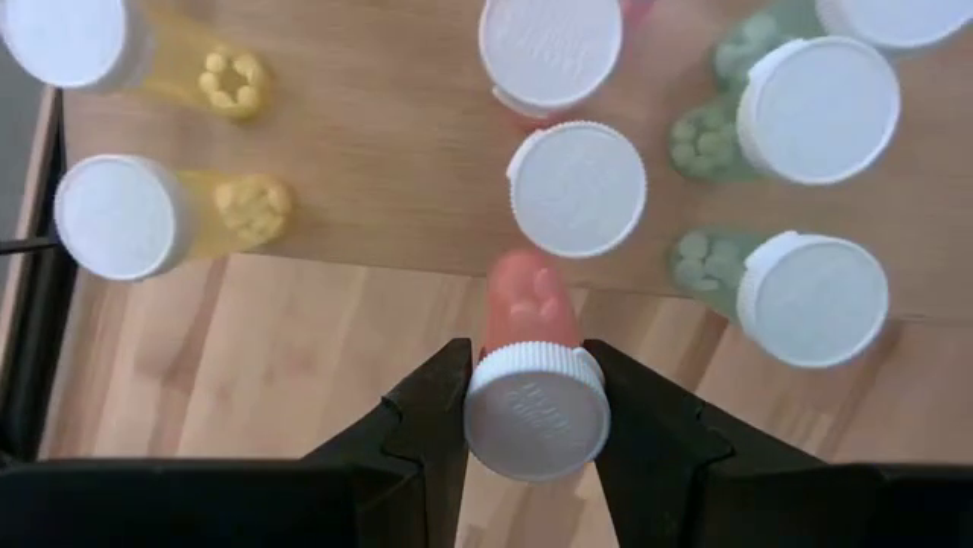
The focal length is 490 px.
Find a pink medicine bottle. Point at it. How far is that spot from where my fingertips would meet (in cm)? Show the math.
Where the fingertips would meet: at (535, 364), depth ≈ 11.0 cm
Pink medicine bottle: at (535, 413), depth ≈ 8.3 cm
Forward = object depth - fingertip depth = 8.3 - 11.0 = -2.7 cm
Right of the fingertips ≈ -0.2 cm
Down from the fingertips ≈ 0.4 cm
Straight-line distance = √(forward² + right² + down²) = √((-2.7)² + (-0.2)² + 0.4²) = 2.7 cm
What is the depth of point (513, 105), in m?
0.095
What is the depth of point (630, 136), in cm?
14.9
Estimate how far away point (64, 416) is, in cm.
33.7
